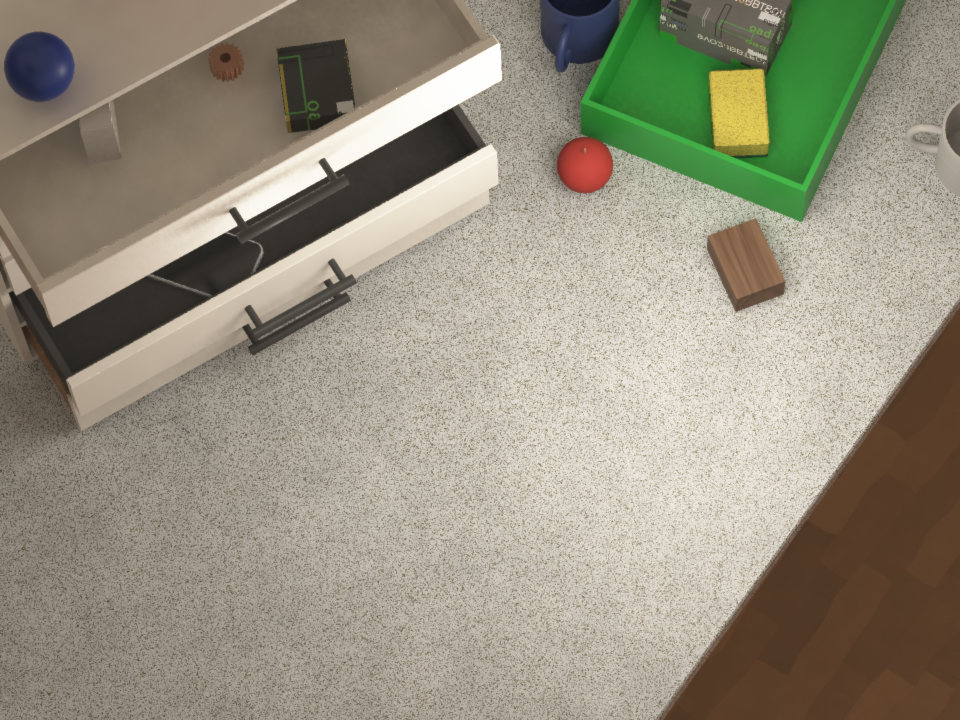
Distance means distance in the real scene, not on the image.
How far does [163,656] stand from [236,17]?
0.679 meters

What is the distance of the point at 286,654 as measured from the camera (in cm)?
365.4

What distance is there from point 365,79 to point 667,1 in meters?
0.482

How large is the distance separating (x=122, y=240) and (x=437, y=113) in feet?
1.128

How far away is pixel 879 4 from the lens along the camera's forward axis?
3.923m

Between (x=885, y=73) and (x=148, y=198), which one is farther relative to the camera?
(x=885, y=73)

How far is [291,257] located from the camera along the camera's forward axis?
3.635 m

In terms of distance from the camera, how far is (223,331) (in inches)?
144.61

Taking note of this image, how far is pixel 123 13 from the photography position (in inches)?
135.24

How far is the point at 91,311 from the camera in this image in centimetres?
369.9

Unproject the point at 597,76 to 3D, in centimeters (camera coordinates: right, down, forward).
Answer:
(12.6, -30.3, 381.8)

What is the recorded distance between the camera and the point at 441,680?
363.8 cm

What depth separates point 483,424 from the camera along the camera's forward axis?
3746 mm

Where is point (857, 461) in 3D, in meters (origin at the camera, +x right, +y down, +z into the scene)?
(0.498, 0.134, 4.706)

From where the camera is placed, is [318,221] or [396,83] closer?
[396,83]

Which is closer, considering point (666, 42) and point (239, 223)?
point (239, 223)

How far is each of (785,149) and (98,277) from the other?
2.820 ft

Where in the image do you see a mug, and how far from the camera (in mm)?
(944, 148), 3780 mm
